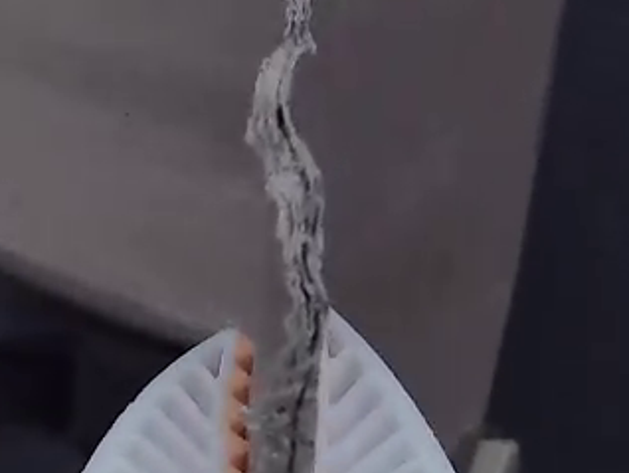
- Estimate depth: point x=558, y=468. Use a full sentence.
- The camera is separated from point x=558, y=468 by 25.8 cm.
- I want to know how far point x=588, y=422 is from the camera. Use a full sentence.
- In camera coordinates, point x=588, y=422 has a depth of 26.0 cm.
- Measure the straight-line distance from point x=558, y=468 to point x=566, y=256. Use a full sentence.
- A string stretched from point x=558, y=468 to point x=566, y=256 would measure 5.5 cm.
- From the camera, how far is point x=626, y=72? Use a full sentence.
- In this image, the depth of point x=626, y=72 is roughly 28.5 cm.
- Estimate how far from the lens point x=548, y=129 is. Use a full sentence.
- The camera sees point x=548, y=129 at a depth of 28.6 cm.
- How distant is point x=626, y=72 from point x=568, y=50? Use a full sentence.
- The distance from point x=568, y=50 to point x=626, y=72 is 1.8 cm.
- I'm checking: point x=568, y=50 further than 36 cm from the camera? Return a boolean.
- False
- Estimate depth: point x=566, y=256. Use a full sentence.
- Point x=566, y=256 lies at roughly 27.4 cm from the camera.
